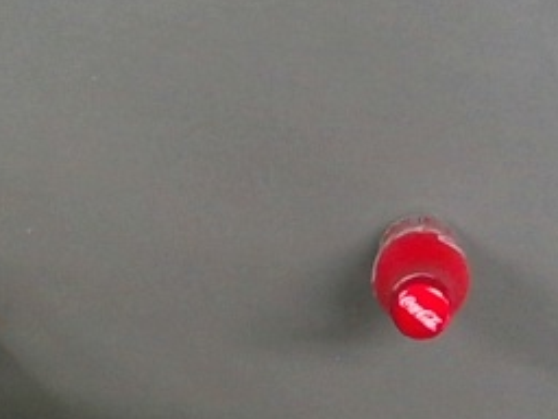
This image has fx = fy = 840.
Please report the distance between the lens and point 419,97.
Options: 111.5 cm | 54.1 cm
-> 54.1 cm
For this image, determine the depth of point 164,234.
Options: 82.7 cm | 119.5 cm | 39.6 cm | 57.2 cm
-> 57.2 cm
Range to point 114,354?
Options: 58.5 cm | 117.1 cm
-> 58.5 cm
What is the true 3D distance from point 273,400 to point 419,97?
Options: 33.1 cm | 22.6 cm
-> 22.6 cm
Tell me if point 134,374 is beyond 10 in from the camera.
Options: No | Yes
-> Yes
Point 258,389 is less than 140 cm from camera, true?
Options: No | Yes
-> Yes
